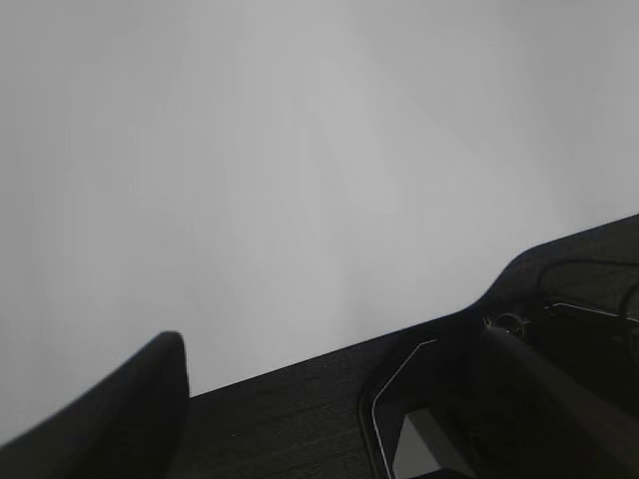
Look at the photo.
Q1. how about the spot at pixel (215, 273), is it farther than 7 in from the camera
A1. yep

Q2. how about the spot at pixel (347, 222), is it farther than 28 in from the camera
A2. nope

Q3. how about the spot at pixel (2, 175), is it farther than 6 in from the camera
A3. yep

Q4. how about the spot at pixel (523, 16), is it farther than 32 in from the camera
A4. nope

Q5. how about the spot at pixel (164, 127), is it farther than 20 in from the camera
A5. nope

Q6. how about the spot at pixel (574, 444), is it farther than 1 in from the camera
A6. yep

